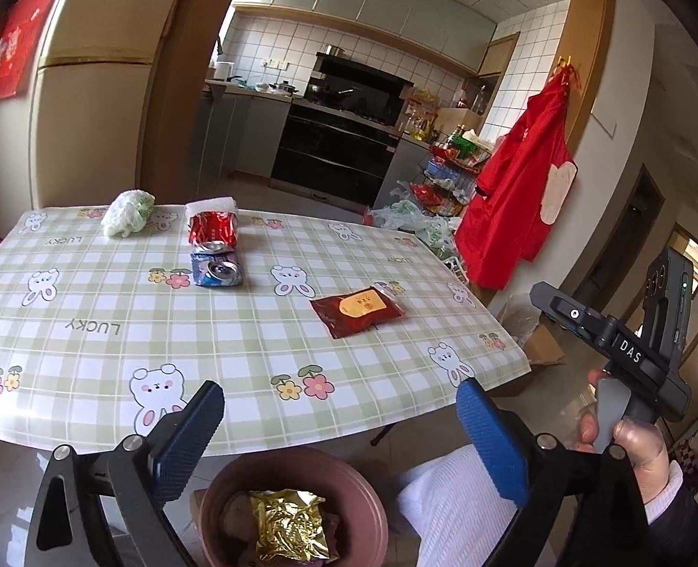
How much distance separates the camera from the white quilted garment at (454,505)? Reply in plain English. Depth: 28.9cm.
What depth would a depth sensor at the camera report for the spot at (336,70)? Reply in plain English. It's about 212.2cm away.
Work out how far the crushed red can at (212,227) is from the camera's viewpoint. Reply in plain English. The camera is 52.9cm from the crushed red can at (212,227).
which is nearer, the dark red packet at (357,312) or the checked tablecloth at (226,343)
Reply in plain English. It's the checked tablecloth.
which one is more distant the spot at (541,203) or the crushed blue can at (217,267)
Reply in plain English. It would be the spot at (541,203).
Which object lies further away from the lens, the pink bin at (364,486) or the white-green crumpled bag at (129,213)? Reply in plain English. I think the white-green crumpled bag.
